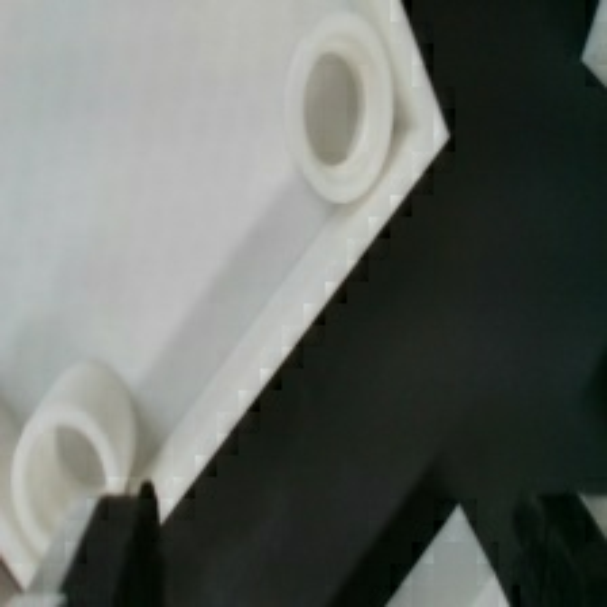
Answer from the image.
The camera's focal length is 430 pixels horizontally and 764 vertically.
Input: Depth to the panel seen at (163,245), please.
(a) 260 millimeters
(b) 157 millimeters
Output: b
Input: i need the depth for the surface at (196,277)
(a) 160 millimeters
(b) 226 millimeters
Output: a
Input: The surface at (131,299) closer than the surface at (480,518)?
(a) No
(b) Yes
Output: b
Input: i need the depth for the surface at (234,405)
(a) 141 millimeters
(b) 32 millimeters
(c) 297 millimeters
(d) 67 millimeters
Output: a
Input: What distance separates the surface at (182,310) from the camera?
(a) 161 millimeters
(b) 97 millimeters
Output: a
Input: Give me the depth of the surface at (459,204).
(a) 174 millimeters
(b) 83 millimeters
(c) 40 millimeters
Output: a
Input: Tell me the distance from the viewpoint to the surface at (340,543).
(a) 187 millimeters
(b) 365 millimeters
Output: a
